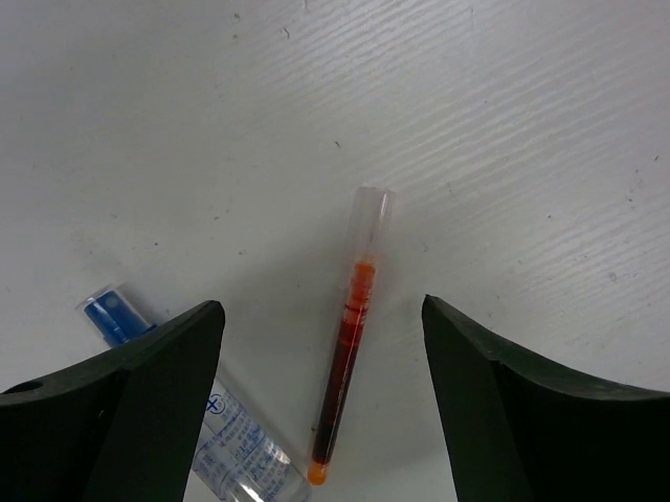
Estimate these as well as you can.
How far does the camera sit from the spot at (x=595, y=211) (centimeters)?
It's about 16 centimeters away.
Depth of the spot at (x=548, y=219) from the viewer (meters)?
Close to 0.16 meters.
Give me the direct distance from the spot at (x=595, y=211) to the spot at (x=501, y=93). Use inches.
Around 2 inches.
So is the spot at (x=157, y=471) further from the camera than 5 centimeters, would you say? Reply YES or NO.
YES.
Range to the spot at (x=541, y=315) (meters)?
Depth: 0.17 meters.
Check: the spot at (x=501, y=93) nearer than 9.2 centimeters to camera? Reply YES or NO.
NO.
